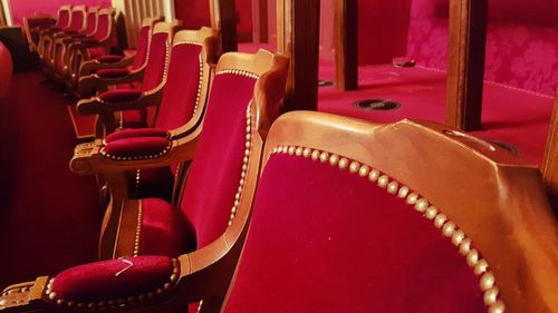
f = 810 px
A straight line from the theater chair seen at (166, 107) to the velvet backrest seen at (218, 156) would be 1.00 m long.
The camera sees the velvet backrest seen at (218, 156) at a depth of 2.16 m.
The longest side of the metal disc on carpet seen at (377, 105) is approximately 0.18 m.
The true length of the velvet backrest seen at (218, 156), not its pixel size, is 0.47 m.
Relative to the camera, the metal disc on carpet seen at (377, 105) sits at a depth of 3.06 m.
